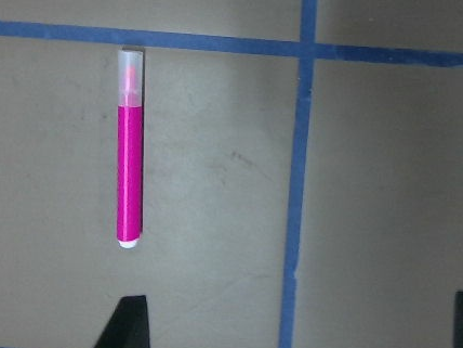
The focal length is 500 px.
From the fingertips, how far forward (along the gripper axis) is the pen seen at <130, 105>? 174 millimeters
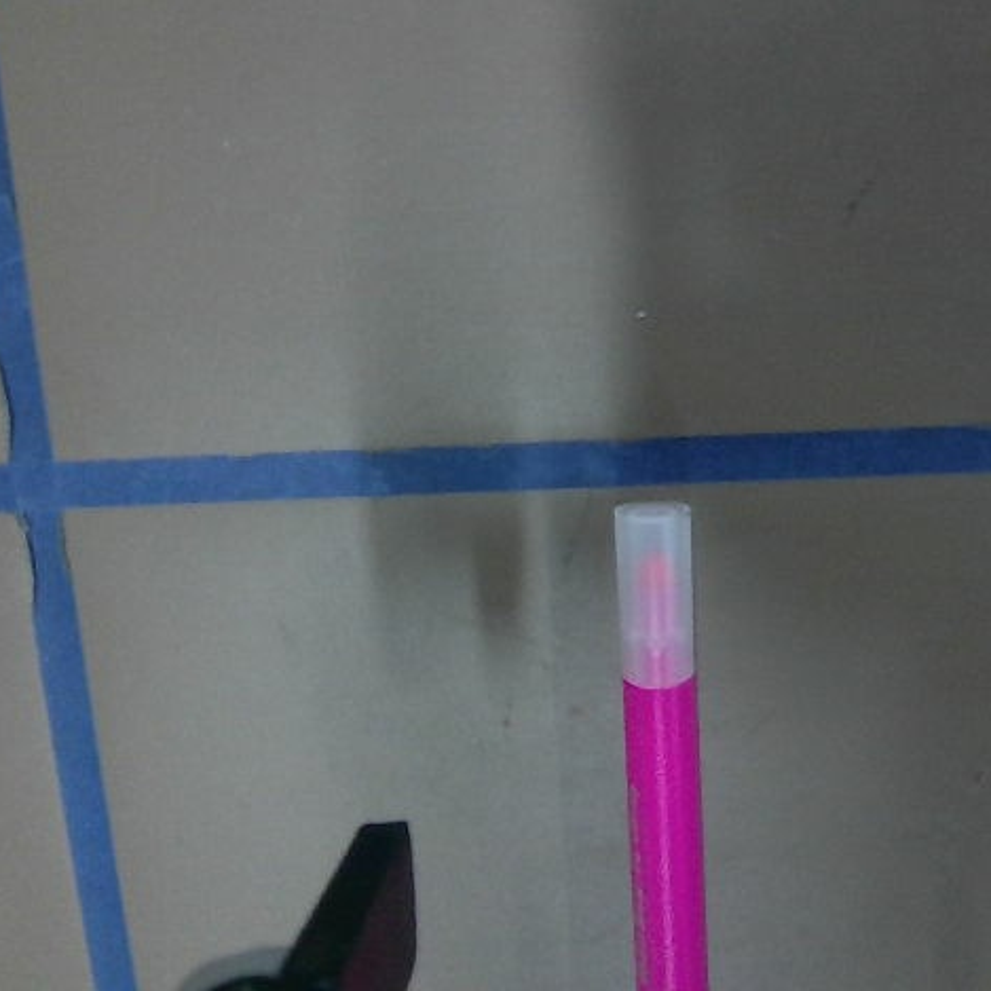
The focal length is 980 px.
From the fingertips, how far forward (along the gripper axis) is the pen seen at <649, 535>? 41 millimeters
